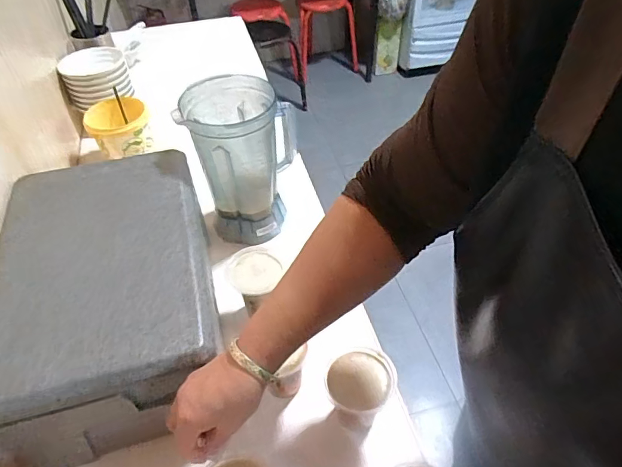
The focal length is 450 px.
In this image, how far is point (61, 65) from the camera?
1.094 metres

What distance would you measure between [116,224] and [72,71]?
680 mm

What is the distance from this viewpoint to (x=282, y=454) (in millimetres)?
583

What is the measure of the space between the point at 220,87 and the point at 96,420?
544 mm

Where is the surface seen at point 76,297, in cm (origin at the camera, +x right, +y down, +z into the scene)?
(-29.2, 7.9, 56.1)

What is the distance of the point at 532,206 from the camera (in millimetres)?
263

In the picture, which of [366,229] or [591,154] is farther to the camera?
[366,229]

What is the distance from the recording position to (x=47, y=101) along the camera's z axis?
3.456 ft

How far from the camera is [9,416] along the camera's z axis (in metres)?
0.465

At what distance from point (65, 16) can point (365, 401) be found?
1.260 meters

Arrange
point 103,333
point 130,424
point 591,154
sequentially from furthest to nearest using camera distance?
point 130,424, point 103,333, point 591,154

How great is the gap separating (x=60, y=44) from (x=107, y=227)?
2.703ft

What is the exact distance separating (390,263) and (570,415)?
211mm

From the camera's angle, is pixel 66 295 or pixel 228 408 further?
pixel 66 295

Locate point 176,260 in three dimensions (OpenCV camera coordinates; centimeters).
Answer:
(-17.4, 3.5, 58.6)

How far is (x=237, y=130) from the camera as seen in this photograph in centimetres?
68.2

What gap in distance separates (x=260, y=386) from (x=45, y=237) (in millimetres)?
403

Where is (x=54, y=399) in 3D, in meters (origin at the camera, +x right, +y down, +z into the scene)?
(-0.265, 0.172, 0.467)

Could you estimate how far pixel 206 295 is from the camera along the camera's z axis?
558mm

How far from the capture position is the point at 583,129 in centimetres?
22.7

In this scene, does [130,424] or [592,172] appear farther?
[130,424]

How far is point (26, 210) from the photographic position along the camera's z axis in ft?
2.202

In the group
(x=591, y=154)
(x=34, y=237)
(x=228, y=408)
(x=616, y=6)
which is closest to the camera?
(x=616, y=6)
